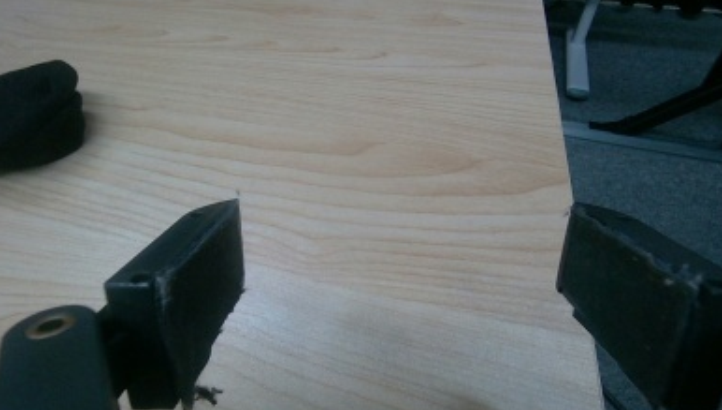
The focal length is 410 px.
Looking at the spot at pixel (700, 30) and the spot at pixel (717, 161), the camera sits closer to the spot at pixel (717, 161).
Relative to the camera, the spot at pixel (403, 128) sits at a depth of 217 millimetres.
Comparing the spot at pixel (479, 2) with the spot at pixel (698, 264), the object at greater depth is the spot at pixel (479, 2).
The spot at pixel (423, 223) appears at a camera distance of 171 millimetres.
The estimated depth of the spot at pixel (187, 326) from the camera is 72 millimetres.
